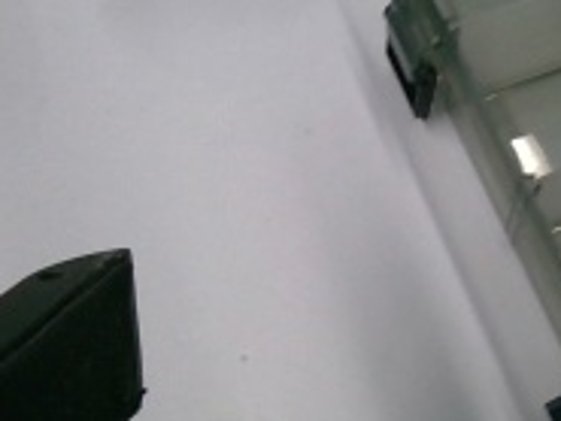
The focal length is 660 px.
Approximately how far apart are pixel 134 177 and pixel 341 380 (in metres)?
0.093

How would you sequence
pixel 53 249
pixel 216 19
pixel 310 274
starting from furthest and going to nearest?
pixel 216 19
pixel 53 249
pixel 310 274

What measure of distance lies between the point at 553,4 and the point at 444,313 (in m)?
0.091

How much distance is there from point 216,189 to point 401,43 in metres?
0.073

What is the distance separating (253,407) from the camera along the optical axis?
18.5 centimetres

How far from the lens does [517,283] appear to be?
0.593 feet

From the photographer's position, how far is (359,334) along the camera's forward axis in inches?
7.31

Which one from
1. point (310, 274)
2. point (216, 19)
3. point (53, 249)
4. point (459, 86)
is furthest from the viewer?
point (216, 19)

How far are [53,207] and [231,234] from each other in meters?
0.059

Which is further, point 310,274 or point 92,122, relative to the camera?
point 92,122

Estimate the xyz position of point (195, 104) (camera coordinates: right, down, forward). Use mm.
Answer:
(-27, -35, 227)

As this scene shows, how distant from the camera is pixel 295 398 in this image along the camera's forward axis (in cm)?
18.3

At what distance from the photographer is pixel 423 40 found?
0.581 feet

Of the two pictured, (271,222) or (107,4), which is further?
(107,4)

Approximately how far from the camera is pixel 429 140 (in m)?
0.204

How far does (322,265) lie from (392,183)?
3.3cm

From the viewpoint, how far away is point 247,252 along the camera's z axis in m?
0.203

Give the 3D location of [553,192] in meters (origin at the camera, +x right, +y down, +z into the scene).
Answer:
(0.068, -0.005, 0.156)

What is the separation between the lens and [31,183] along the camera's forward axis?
0.228 meters

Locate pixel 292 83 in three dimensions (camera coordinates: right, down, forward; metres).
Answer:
(0.005, -0.042, 0.222)

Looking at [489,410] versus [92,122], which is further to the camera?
[92,122]

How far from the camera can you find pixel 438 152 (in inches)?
7.93

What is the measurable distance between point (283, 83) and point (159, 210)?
58mm
